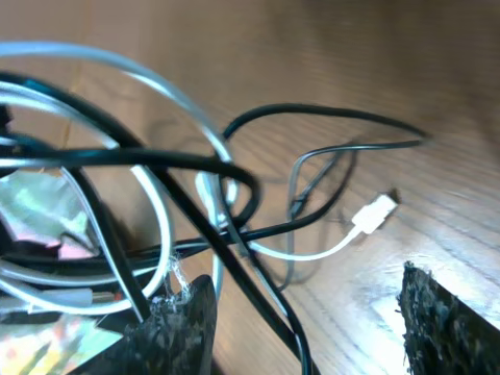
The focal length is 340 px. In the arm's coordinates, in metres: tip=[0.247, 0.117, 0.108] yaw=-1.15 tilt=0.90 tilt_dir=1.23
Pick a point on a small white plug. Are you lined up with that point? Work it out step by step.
Small white plug: at (372, 214)
Spot straight below the gripper: (448, 274)
Error right in the picture ≈ -0.046 m
Error up in the picture ≈ 0.035 m
Picture right, in the arm's axes = (cos(yaw), sin(yaw)) = (cos(-1.15), sin(-1.15)) = (0.408, -0.913)
Picture up, in the arm's axes = (-sin(yaw), cos(yaw)) = (0.913, 0.408)
Move = error right × picture right + error up × picture up = -0.046 × (0.408, -0.913) + 0.035 × (0.913, 0.408) = (0.013, 0.056) m
Goal = tip + move = (0.247, 0.117) + (0.013, 0.056) = (0.260, 0.173) m
Distance to move = √(0.013² + 0.056²) = 0.057 m
Lined up (within 0.02 m)? 0.057 ≥ 0.02, so no
